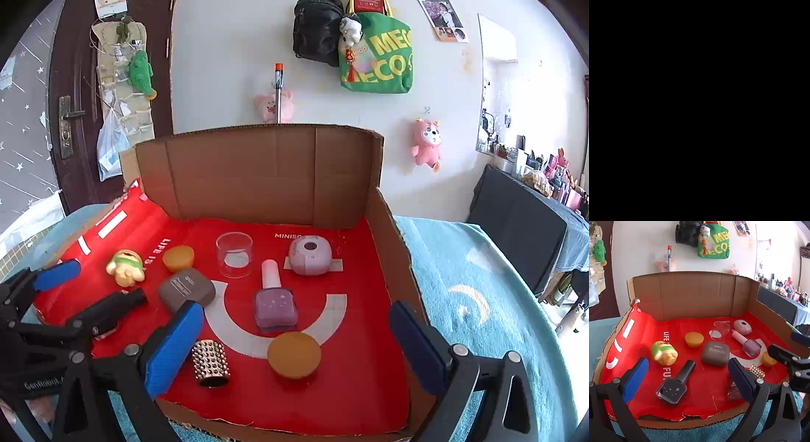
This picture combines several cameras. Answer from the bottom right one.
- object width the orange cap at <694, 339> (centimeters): 4
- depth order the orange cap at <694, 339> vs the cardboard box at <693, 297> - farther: cardboard box
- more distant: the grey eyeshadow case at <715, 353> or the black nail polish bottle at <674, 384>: grey eyeshadow case
